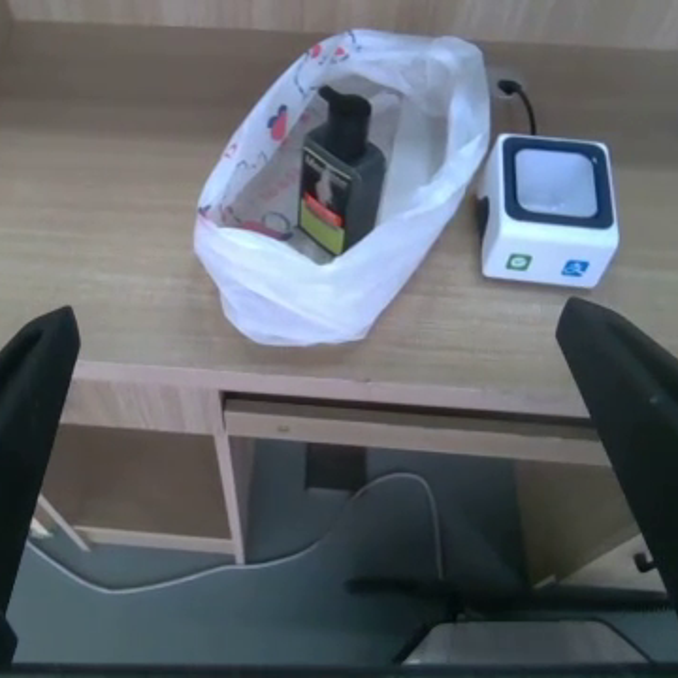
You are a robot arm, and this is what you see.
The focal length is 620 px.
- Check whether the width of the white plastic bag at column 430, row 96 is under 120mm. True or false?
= False
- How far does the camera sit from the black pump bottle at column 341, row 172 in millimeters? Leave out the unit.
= 456
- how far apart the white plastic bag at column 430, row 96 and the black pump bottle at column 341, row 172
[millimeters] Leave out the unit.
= 210
